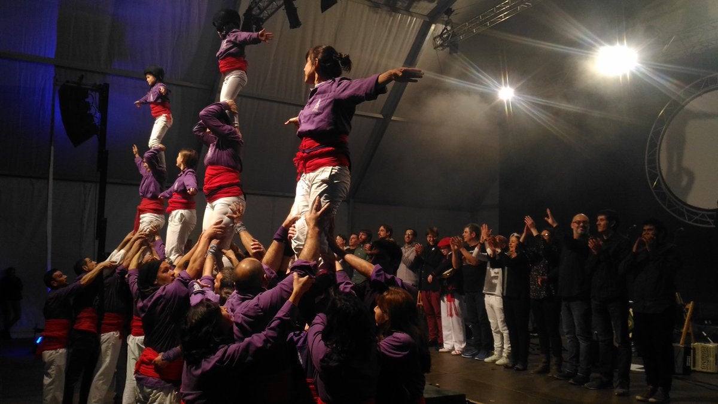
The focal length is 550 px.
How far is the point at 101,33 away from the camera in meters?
10.3

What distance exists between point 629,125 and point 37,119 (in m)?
10.9

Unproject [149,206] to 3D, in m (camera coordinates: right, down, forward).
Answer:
(-2.44, 0.05, 6.42)

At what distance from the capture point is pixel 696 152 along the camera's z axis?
8.44 m

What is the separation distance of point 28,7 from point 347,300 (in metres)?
10.1

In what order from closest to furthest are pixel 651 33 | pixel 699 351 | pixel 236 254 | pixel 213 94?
pixel 236 254, pixel 699 351, pixel 651 33, pixel 213 94

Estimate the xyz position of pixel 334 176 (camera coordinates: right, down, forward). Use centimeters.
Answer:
(-15, -15, 329)

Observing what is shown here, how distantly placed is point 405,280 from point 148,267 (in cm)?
494

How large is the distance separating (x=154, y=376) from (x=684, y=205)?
813cm

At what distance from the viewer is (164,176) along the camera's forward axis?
21.7ft

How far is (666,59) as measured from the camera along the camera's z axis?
9.02 m

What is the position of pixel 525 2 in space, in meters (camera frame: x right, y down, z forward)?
(2.99, -3.59, 9.89)

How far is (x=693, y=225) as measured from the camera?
8594 millimetres

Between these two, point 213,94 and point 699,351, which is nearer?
point 699,351

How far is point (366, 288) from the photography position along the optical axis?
339 centimetres

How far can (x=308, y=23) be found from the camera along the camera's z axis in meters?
11.1

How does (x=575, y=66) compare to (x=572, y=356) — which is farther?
(x=575, y=66)

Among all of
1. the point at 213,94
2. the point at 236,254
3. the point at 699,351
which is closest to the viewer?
the point at 236,254

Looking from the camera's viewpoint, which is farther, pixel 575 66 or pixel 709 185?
pixel 575 66

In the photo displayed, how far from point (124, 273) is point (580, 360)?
4.84 m

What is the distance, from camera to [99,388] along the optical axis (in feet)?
16.9

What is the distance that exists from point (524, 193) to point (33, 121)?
10.1 m

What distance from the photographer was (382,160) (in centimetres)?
1341
